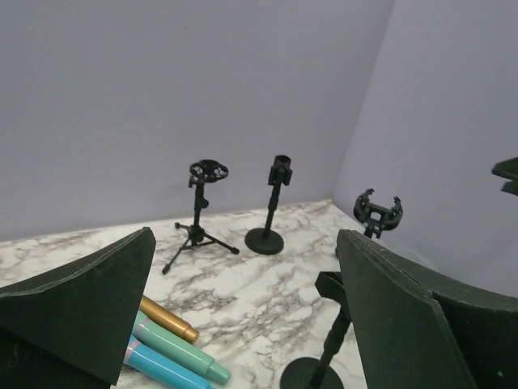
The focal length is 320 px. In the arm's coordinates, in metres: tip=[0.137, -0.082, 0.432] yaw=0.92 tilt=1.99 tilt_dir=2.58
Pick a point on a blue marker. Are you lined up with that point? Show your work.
Blue marker: pixel (151, 364)
Spot straight below the gripper: below the picture
Error right in the picture ≈ -0.094 m
Error up in the picture ≈ 0.199 m
Picture right, in the arm's axes = (cos(yaw), sin(yaw)) = (cos(0.92), sin(0.92)) = (0.606, 0.796)
Picture up, in the arm's axes = (-sin(yaw), cos(yaw)) = (-0.796, 0.606)
Move = error right × picture right + error up × picture up = -0.094 × (0.606, 0.796) + 0.199 × (-0.796, 0.606) = (-0.215, 0.046) m
New position = tip + move = (0.137, -0.082) + (-0.215, 0.046) = (-0.078, -0.036) m
Length of the move = √((-0.215)² + 0.046²) = 0.220 m
Lined up (within 0.02 m)? 0.220 ≥ 0.02, so no
